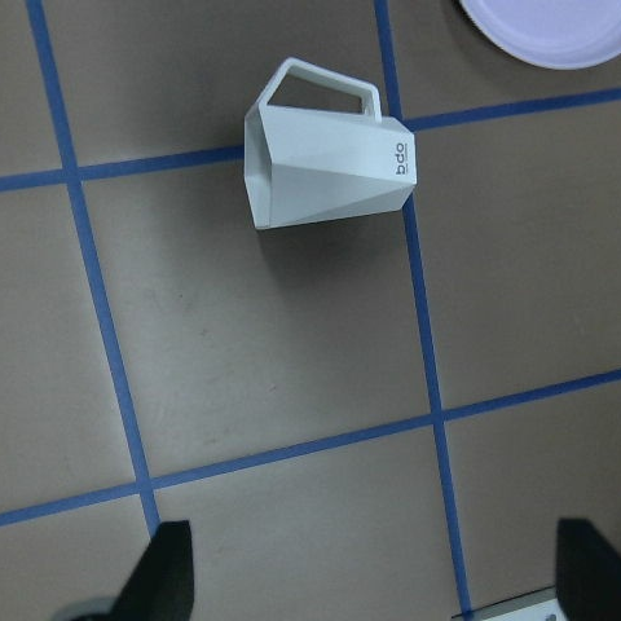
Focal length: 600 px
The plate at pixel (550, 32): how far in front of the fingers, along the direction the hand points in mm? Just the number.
329
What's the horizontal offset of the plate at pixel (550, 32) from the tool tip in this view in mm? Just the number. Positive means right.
158
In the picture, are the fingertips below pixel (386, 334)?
yes
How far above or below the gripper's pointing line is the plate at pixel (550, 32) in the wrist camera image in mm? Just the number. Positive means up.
241
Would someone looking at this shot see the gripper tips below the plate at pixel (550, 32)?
yes
